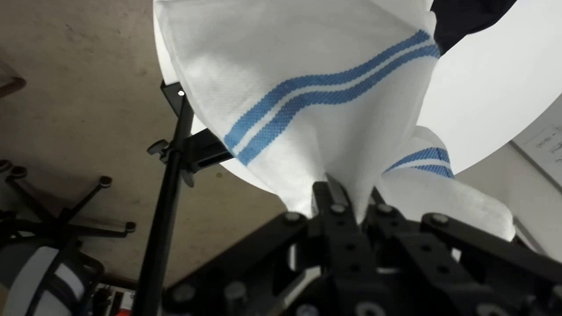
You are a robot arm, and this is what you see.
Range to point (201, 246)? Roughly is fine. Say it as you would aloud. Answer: two hundred thirty-four centimetres
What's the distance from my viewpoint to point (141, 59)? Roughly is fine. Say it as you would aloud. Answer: one hundred forty centimetres
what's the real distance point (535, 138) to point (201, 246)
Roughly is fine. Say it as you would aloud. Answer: two hundred three centimetres
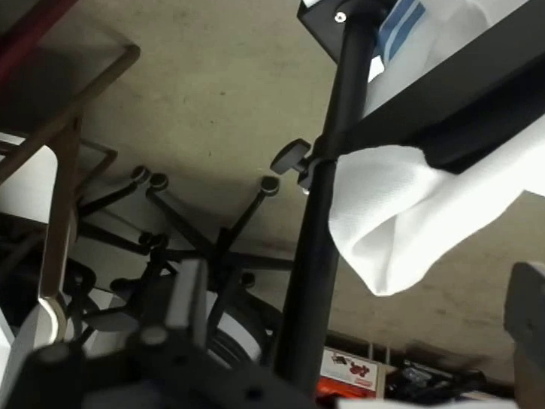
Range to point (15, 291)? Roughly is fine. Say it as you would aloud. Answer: one hundred sixty centimetres
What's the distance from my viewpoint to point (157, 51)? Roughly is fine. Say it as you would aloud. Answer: one hundred sixty centimetres
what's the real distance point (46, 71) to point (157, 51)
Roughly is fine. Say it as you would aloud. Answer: forty centimetres
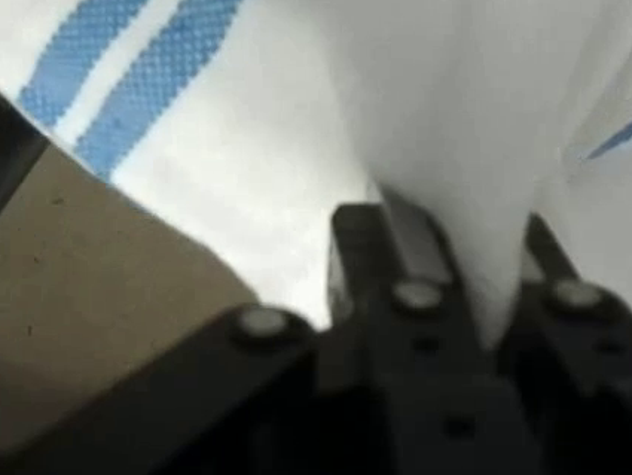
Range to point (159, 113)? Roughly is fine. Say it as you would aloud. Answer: eighteen centimetres
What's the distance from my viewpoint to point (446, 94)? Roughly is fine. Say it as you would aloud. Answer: sixteen centimetres
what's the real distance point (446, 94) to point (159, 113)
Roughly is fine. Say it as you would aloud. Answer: five centimetres
